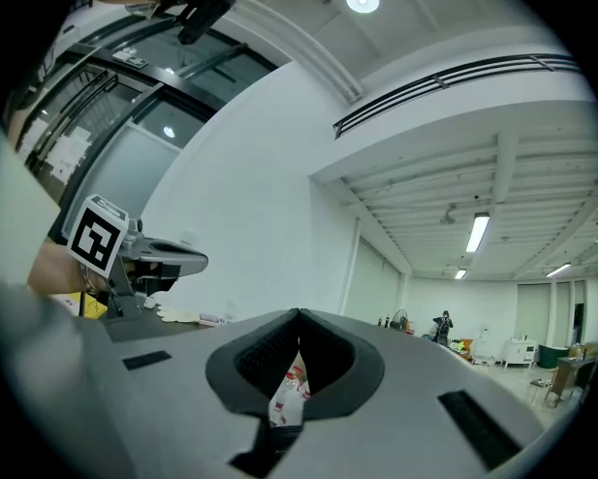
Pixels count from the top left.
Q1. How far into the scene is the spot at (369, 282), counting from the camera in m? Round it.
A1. About 2.9 m.

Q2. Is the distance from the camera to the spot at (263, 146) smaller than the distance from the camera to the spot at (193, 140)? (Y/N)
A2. N.

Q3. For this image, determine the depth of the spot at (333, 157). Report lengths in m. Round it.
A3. About 1.4 m.

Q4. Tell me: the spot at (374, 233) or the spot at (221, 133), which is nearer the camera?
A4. The spot at (221, 133).

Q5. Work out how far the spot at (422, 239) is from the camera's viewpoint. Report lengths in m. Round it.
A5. About 2.5 m.

